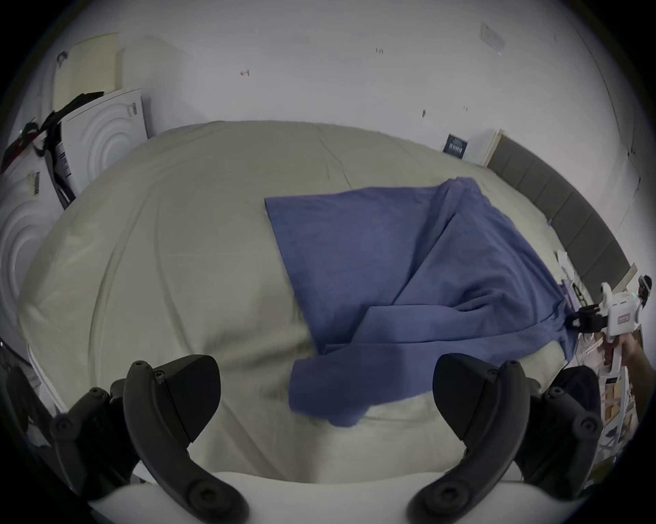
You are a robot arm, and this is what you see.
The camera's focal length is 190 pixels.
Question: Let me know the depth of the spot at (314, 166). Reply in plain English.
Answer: The z-distance from the camera to the spot at (314, 166) is 37.4 centimetres.

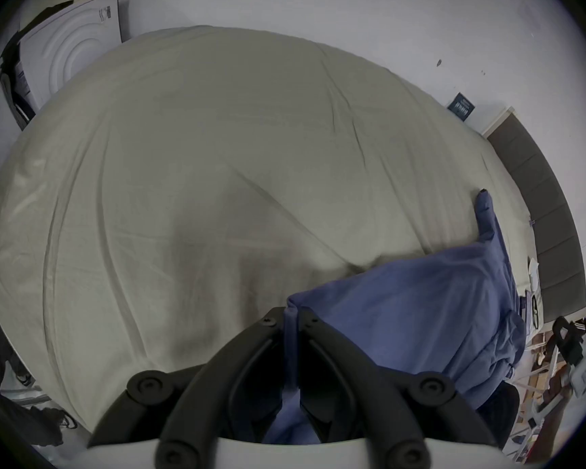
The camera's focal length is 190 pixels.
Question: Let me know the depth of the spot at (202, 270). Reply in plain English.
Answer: The z-distance from the camera to the spot at (202, 270) is 14.2 centimetres.

